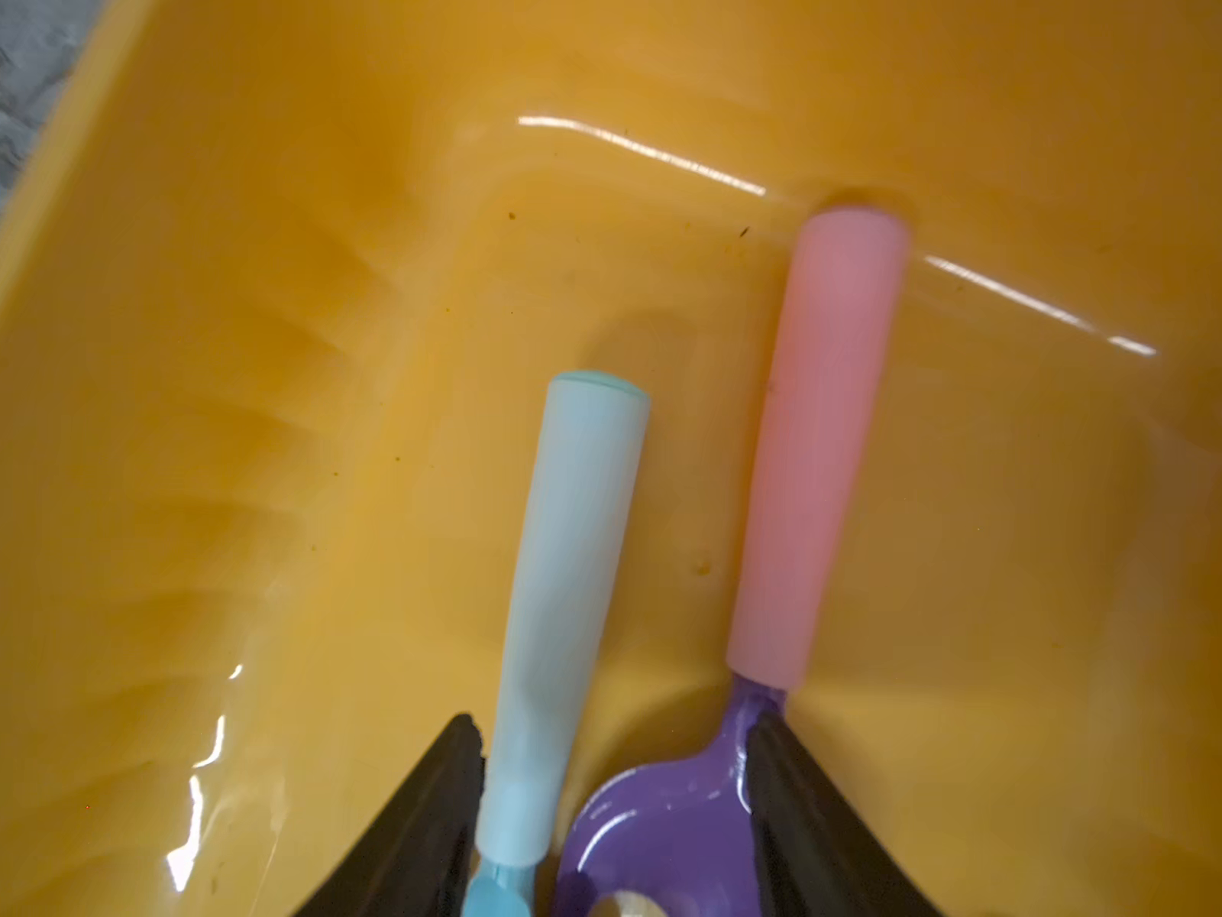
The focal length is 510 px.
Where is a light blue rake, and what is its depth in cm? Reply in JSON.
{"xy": [574, 596], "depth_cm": 10.7}
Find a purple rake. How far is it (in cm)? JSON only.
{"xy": [811, 477], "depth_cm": 10.9}
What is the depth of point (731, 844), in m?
0.11
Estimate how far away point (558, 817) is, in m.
0.12
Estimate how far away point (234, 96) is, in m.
0.09
